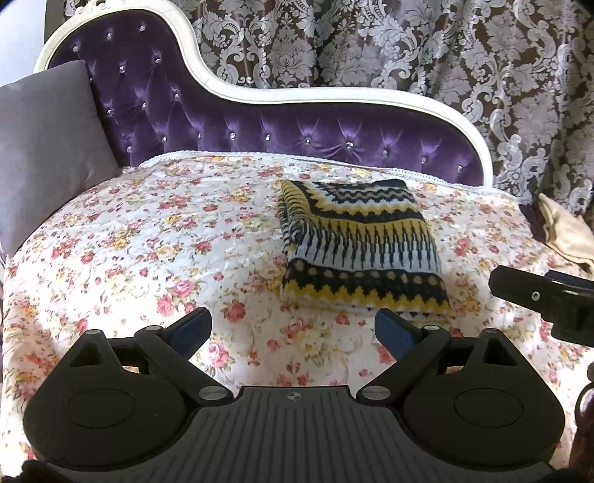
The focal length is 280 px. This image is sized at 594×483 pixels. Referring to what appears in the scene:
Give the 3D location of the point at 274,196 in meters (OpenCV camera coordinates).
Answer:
(-0.035, -0.090, 0.479)

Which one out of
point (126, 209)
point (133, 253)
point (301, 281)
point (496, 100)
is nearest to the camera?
point (301, 281)

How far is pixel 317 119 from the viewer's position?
1.898 ft

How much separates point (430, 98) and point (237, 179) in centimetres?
48.5

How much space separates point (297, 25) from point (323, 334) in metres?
0.624

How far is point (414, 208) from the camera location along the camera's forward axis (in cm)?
35.6

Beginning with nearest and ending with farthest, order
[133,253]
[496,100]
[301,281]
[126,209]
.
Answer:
[301,281] < [133,253] < [126,209] < [496,100]

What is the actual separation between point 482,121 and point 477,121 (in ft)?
0.054

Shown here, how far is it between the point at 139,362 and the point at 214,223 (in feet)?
1.115

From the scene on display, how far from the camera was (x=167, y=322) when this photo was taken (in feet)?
0.916

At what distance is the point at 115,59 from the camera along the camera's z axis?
473mm

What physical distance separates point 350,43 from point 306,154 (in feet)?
0.957

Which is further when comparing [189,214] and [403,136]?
[403,136]

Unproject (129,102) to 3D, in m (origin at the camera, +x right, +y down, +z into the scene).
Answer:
(-0.427, -0.380, 0.553)

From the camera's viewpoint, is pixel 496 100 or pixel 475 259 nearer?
pixel 475 259

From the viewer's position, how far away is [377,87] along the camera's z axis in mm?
552

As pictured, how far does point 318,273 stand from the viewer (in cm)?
28.5

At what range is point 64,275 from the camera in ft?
0.991

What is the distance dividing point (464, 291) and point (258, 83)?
2.148 ft

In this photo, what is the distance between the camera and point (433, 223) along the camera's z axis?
44.0 cm

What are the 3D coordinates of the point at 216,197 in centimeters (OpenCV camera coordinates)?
(-13.6, -8.8, 46.5)

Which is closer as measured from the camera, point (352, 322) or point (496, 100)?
point (352, 322)

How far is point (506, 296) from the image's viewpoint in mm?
111
